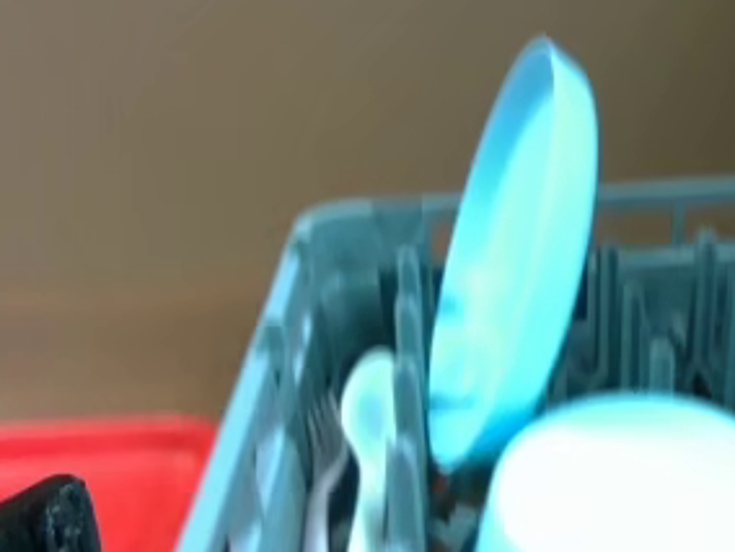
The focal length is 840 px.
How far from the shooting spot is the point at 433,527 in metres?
0.36

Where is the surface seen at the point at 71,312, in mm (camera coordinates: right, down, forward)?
(-209, 24, 645)

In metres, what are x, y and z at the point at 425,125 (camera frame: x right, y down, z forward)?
(0.043, -0.108, 0.599)

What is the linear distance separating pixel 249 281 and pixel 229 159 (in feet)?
0.31

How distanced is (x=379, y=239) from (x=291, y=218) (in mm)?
161

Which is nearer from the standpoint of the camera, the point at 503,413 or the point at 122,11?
the point at 503,413

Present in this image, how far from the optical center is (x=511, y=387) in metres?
0.30

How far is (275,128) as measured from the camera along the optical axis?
23.96 inches

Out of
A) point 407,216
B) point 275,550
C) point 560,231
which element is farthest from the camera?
point 407,216

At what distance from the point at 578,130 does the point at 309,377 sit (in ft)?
0.61

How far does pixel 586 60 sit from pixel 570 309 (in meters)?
0.34

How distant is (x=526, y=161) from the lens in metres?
0.40

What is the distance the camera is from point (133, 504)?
0.43m

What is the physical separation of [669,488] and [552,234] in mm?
91

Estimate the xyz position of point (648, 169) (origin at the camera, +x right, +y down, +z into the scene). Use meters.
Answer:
(0.210, -0.079, 0.601)

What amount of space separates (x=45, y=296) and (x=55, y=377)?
13.0 cm

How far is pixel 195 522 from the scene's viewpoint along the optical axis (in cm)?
26.4

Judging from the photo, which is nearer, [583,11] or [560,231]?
[560,231]

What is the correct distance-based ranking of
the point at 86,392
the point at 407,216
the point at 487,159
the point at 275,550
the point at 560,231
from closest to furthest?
1. the point at 560,231
2. the point at 275,550
3. the point at 487,159
4. the point at 407,216
5. the point at 86,392

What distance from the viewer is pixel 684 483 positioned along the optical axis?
0.26 m

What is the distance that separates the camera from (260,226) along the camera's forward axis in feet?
2.11

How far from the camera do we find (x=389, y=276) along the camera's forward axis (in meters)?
0.50
